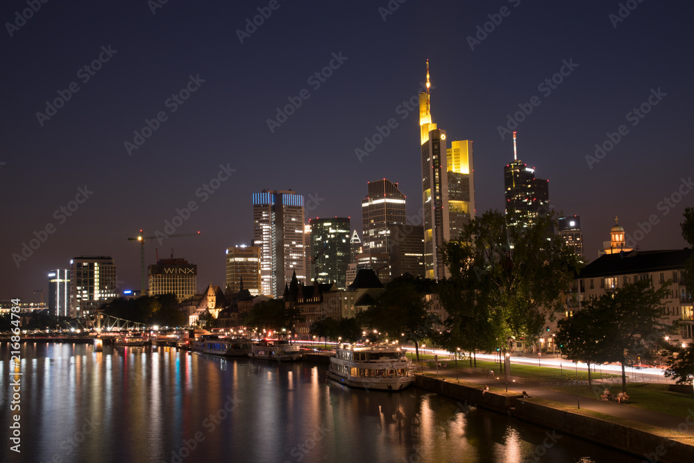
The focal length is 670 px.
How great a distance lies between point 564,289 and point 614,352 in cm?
1892

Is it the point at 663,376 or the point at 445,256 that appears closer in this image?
the point at 663,376

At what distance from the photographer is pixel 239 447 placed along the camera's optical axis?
155ft

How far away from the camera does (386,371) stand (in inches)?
2862

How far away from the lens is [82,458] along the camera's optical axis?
45.0 meters

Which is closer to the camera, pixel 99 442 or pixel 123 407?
pixel 99 442

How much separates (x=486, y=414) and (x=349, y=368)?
27058mm

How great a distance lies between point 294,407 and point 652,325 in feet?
109

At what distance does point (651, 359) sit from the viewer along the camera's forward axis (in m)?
48.8

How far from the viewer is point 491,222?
6944cm

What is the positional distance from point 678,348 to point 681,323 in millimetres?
5699

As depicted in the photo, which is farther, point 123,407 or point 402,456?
point 123,407

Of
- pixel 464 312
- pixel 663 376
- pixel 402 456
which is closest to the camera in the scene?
pixel 402 456

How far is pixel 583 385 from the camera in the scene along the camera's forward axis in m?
54.3

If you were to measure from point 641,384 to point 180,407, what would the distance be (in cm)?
4279

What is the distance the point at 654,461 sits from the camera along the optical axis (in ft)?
117

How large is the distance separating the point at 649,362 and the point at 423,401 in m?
20.1

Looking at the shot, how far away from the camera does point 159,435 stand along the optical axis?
5222cm

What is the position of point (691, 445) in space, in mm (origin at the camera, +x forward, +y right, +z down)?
(32812, 16926, 10500)

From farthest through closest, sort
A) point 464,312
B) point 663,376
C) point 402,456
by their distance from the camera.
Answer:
1. point 464,312
2. point 663,376
3. point 402,456

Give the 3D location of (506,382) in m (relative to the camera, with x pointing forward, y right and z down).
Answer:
(55.59, 13.31, 12.53)

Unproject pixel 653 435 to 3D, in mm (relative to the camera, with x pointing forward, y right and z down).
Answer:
(35125, 16111, 10729)

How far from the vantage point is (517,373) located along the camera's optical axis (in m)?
64.6
